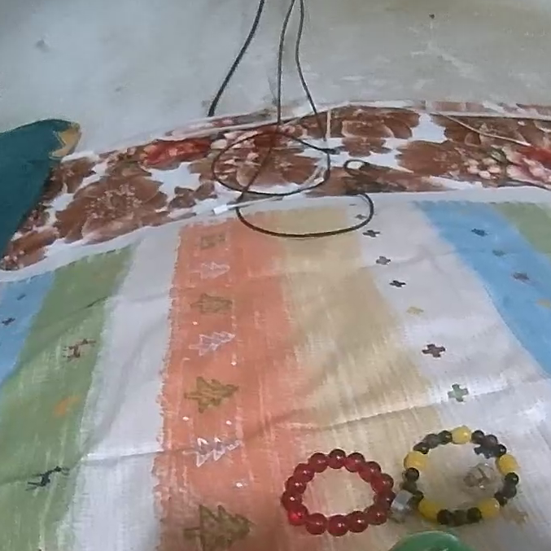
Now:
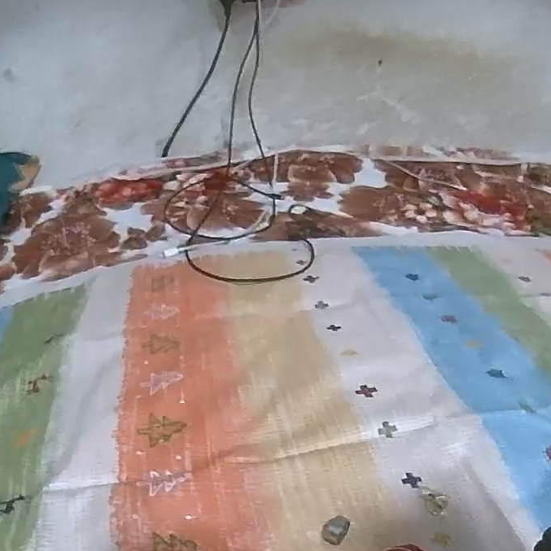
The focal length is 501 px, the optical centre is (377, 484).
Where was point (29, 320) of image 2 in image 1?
[72, 284]
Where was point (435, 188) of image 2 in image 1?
[498, 143]
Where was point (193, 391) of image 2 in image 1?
[245, 352]
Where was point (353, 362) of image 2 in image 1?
[419, 320]
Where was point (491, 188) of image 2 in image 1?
out of view
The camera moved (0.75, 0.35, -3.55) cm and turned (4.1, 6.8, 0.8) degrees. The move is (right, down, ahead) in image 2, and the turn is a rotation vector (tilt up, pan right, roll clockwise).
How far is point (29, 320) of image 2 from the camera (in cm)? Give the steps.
Match in image 1: (72, 284)
Lens distortion: too large to triangulate
Estimated depth ≈ 50.4 cm
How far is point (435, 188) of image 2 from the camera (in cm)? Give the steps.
Match in image 1: (498, 143)
Lens distortion: too large to triangulate
Estimated depth ≈ 84.6 cm
